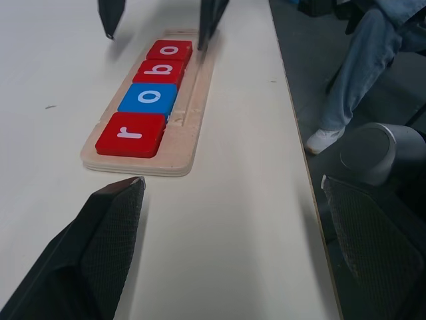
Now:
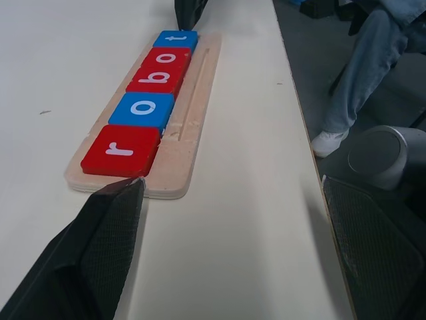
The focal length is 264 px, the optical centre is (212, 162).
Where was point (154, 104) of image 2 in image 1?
[159, 93]
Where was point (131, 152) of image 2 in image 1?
[140, 135]
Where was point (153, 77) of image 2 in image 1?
[157, 69]
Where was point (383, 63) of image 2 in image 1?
[378, 62]
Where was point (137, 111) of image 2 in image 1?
[144, 99]
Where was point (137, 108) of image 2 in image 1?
[144, 97]
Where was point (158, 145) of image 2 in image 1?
[164, 130]
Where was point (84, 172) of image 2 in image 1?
[98, 153]
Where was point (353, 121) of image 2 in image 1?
[348, 119]
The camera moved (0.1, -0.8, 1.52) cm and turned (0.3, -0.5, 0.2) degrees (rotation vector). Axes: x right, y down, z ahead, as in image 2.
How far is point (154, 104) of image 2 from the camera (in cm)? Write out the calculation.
Same point in image 1: (159, 93)
Lens distortion: small
Without the rotation = (159, 93) rotated by (-0.3, 0.5, -0.2) degrees = (161, 95)
Shift in y = 95 - 104 = -9 px, too small to triangulate
Depth by eye ≈ 14.5 cm
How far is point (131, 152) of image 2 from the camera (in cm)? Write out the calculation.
Same point in image 1: (140, 135)
Lens distortion: small
Without the rotation = (140, 135) rotated by (-0.3, 0.5, -0.2) degrees = (142, 137)
Shift in y = 137 - 152 = -15 px
Pixels from centre = 137 - 162 = -25 px
Depth = (focal length * move down - pixels from centre * move ahead) / shift = (264 * (-0.8) - (-25) * 1.52) / (-15) = (-211.2 - (-38)) / (-15) = -173.2 / (-15) = 11.5 cm
